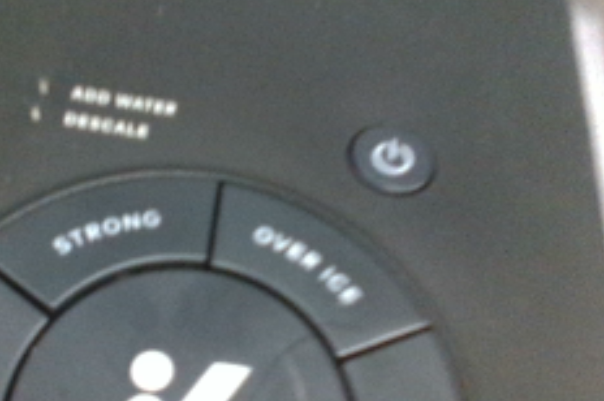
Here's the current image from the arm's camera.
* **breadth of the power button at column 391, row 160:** 1.2 cm.
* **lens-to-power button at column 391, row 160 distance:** 11.3 cm.
